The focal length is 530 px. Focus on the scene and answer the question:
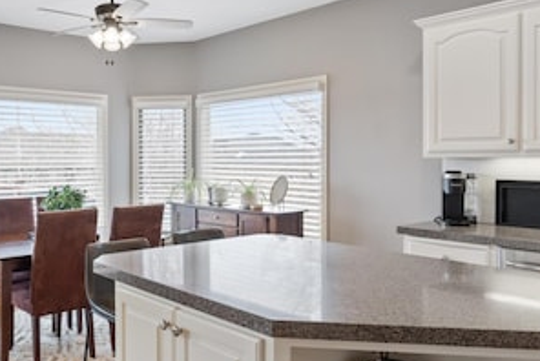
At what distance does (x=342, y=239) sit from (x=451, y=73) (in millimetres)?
1678

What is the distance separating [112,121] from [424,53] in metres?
3.23

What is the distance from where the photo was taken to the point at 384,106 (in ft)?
14.6

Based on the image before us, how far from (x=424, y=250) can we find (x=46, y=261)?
233cm

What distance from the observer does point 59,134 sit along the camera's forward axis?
17.1ft

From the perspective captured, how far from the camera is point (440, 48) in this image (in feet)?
12.3

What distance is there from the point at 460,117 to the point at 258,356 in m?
2.60

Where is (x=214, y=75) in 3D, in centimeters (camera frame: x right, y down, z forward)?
(-63, -113, 572)

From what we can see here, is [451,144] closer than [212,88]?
Yes

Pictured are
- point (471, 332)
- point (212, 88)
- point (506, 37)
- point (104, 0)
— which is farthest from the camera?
point (212, 88)

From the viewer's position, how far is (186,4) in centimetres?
447

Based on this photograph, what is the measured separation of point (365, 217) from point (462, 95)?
1324mm

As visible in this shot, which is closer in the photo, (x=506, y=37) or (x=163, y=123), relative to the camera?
(x=506, y=37)

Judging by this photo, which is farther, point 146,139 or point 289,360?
point 146,139

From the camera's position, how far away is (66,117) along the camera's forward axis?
17.3ft

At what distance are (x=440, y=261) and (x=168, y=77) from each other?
4170 mm

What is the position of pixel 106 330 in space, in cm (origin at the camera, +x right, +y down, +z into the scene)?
(-131, 121, 413)

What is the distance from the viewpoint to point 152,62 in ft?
19.0

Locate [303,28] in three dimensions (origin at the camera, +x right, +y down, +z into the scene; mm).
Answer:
(263, -1375, 4936)

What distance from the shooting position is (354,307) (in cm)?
166

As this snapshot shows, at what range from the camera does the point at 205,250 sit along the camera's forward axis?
8.23ft

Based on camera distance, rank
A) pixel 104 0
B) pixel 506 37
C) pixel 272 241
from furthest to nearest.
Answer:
1. pixel 104 0
2. pixel 506 37
3. pixel 272 241

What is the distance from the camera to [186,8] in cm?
458
